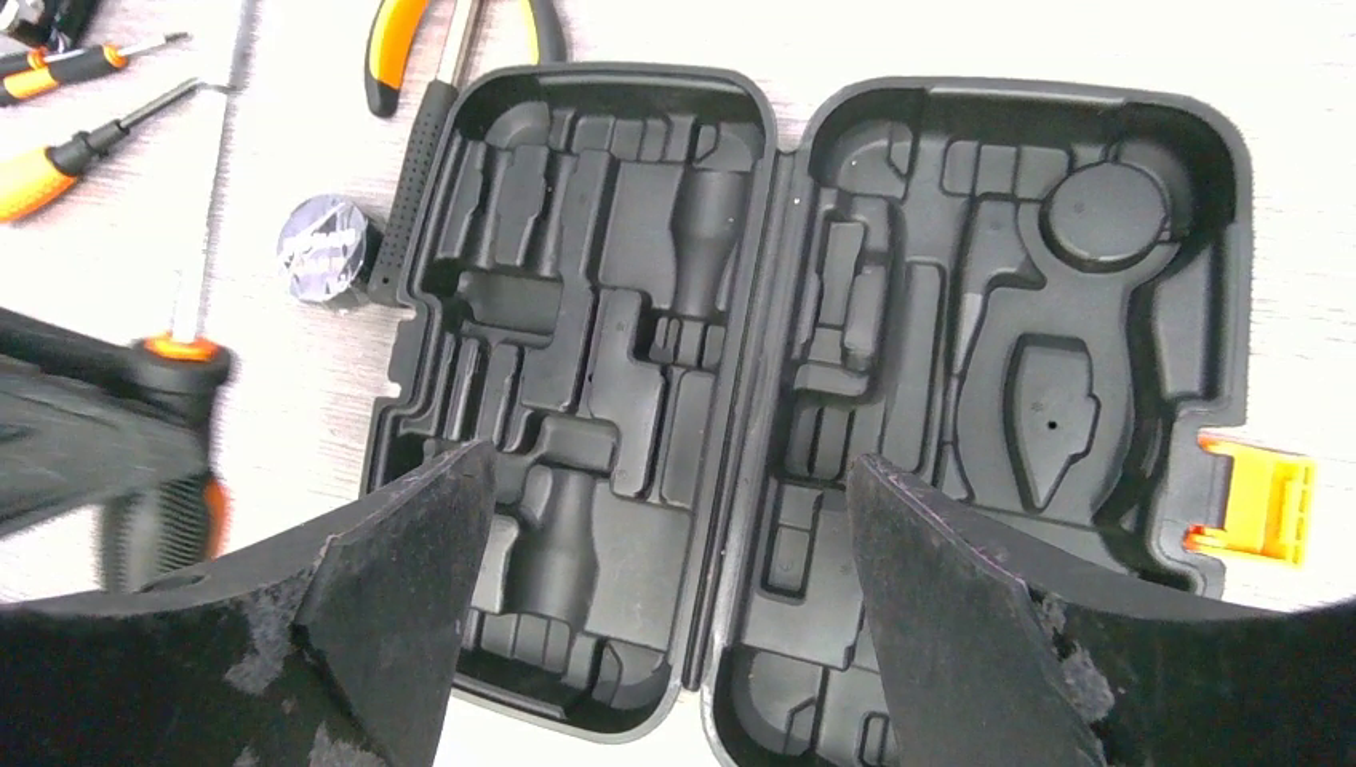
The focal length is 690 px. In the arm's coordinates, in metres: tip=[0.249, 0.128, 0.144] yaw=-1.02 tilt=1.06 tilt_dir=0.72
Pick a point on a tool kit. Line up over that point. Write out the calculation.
Tool kit: pixel (934, 291)
Spot straight below the gripper: (751, 476)
Error right in the image ≈ 0.065 m
Error up in the image ≈ 0.068 m
Image right, in the arm's axes = (cos(yaw), sin(yaw)) = (cos(-1.02), sin(-1.02)) = (0.523, -0.852)
Image up, in the arm's axes = (-sin(yaw), cos(yaw)) = (0.852, 0.523)
Move = error right × image right + error up × image up = 0.065 × (0.523, -0.852) + 0.068 × (0.852, 0.523) = (0.092, -0.020) m
Goal = tip + move = (0.249, 0.128) + (0.092, -0.020) = (0.341, 0.108) m
Length of the move = √(0.092² + (-0.020)²) = 0.094 m
Lined up to begin with (within 0.02 m)? 0.094 ≥ 0.02, so no
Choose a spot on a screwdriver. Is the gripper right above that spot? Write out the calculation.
Screwdriver: pixel (43, 171)
Spot straight below the gripper: (751, 476)
Error right in the image ≈ -0.391 m
Error up in the image ≈ 0.165 m
Image right, in the arm's axes = (cos(yaw), sin(yaw)) = (cos(-1.02), sin(-1.02)) = (0.523, -0.852)
Image up, in the arm's axes = (-sin(yaw), cos(yaw)) = (0.852, 0.523)
Move = error right × image right + error up × image up = -0.391 × (0.523, -0.852) + 0.165 × (0.852, 0.523) = (-0.064, 0.419) m
Goal = tip + move = (0.249, 0.128) + (-0.064, 0.419) = (0.185, 0.547) m
Length of the move = √((-0.064)² + 0.419²) = 0.424 m
Lined up (within 0.02 m)? 0.424 ≥ 0.02, so no
